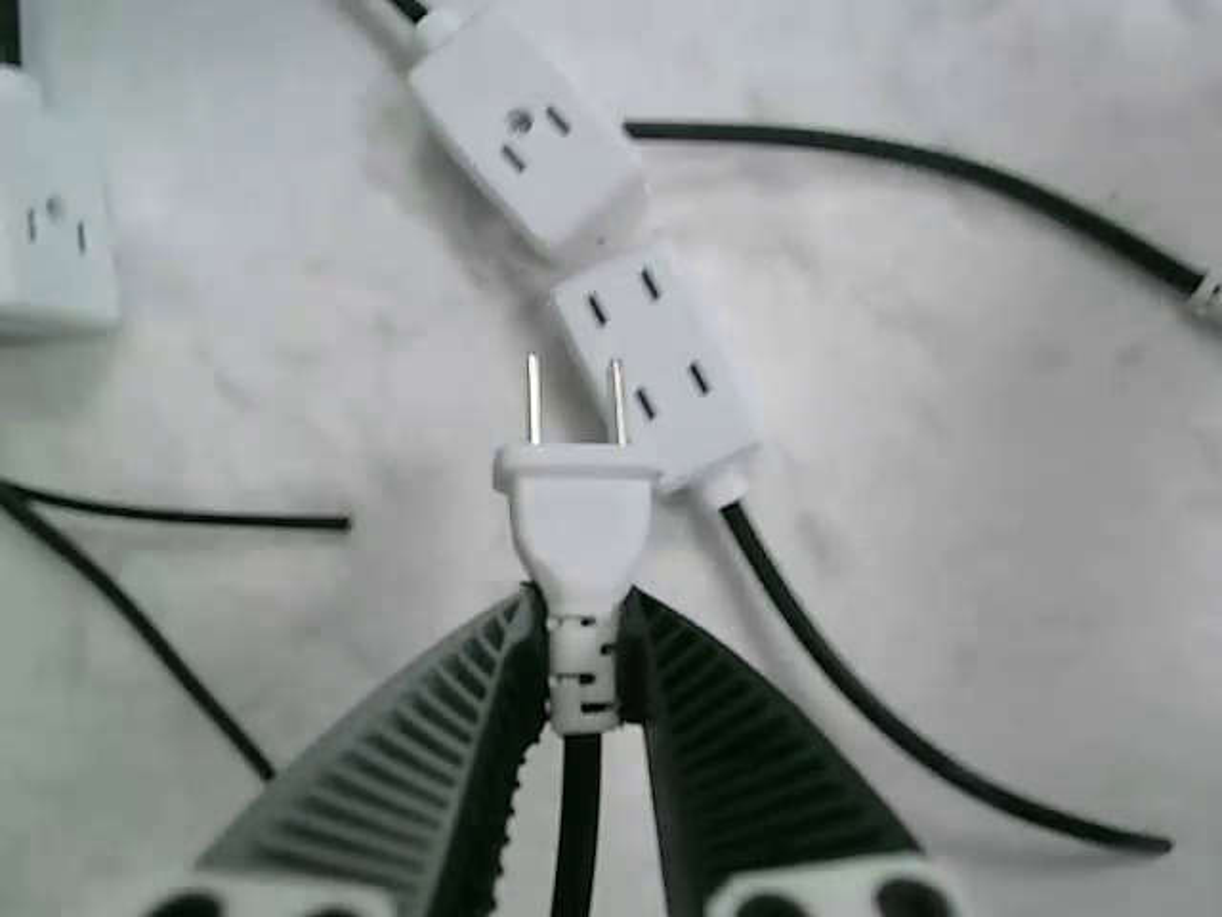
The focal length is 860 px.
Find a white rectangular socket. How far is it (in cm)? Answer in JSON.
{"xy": [562, 170], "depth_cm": 17.7}
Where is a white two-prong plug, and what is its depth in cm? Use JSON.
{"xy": [579, 495], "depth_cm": 12.7}
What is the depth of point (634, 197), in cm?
18.6
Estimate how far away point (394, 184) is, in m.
0.194
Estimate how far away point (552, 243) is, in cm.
17.8
